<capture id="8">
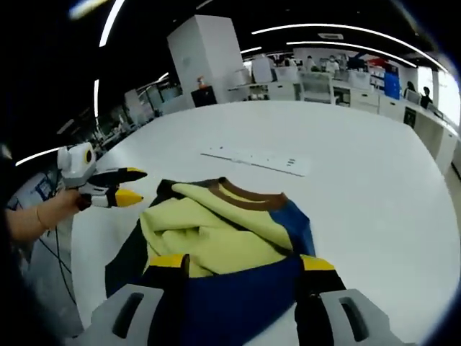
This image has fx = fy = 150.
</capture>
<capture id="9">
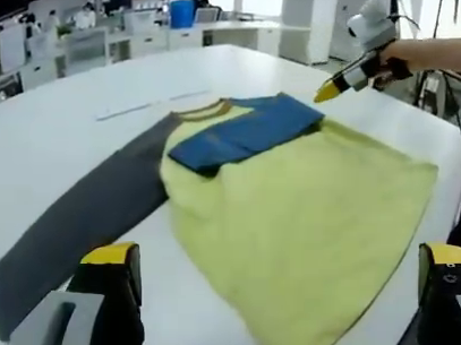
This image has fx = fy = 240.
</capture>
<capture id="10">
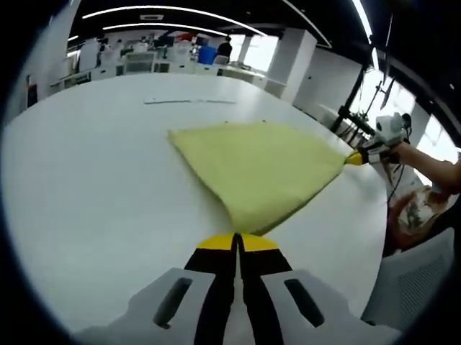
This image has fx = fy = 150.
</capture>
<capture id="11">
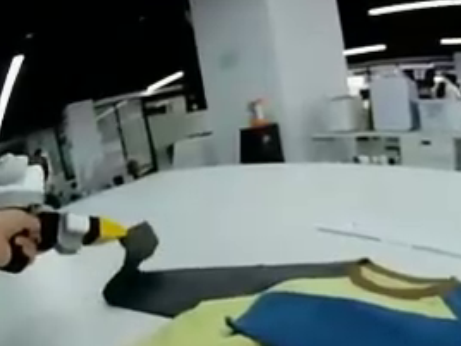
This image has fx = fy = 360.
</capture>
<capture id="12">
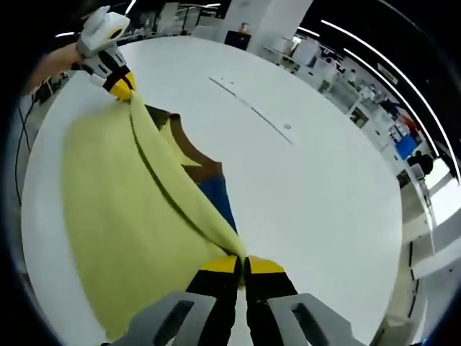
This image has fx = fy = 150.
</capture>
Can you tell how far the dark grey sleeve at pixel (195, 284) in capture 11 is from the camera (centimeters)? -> Looks like 48.1 centimeters.
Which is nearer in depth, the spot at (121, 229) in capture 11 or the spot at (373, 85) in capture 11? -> The spot at (121, 229) in capture 11 is nearer the lens.
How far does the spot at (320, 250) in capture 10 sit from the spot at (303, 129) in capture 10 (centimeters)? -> Roughly 42.4 centimeters.
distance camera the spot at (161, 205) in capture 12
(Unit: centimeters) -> Roughly 13.1 centimeters from the viewpoint.
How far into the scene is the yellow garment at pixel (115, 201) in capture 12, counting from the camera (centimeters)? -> I'd estimate 11.7 centimeters.
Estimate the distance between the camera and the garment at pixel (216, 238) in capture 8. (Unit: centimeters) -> It's about 16.4 centimeters away.
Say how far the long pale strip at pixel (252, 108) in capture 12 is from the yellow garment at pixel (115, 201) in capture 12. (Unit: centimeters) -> Estimated: 29.4 centimeters.
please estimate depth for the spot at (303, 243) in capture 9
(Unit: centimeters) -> It's roughly 22.2 centimeters from the lens.
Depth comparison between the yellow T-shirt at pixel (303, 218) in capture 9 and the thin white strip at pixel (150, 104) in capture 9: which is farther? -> The thin white strip lies farther out.
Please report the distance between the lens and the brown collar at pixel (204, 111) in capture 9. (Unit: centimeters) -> 46.4 centimeters from the camera.
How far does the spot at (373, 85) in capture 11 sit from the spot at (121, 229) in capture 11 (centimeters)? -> Roughly 244.2 centimeters in a straight line.
